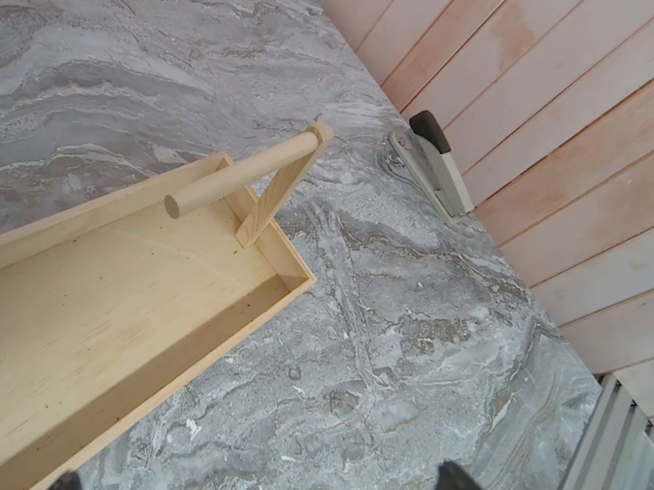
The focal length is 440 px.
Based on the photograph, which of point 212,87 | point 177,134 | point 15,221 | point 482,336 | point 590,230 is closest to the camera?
point 15,221

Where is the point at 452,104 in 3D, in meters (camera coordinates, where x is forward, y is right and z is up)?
(0.698, 0.181, 0.199)

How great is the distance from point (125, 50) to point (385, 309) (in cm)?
38.8

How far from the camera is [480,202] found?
0.73 metres

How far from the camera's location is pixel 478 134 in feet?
2.27

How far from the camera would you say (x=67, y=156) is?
0.36m

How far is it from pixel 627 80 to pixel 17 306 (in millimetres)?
679

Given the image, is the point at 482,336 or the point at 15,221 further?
the point at 482,336

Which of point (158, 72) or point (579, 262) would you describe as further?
point (579, 262)

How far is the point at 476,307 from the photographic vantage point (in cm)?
59.0

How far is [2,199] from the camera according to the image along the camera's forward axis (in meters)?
0.31

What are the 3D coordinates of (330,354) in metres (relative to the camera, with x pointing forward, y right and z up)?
(0.428, -0.001, -0.097)

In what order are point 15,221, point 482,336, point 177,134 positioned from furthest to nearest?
point 482,336
point 177,134
point 15,221

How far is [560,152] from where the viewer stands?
0.65 m

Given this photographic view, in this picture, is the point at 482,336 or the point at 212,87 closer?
the point at 212,87

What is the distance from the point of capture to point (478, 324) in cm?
57.7

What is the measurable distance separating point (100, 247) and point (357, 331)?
0.843 ft

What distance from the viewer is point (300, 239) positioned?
0.47 m

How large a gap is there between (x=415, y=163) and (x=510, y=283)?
20.2cm

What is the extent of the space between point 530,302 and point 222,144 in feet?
1.54

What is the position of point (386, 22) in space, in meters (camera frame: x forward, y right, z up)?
(0.705, 0.087, 0.326)

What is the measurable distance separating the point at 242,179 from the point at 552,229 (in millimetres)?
552

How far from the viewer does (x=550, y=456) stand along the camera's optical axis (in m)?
0.54
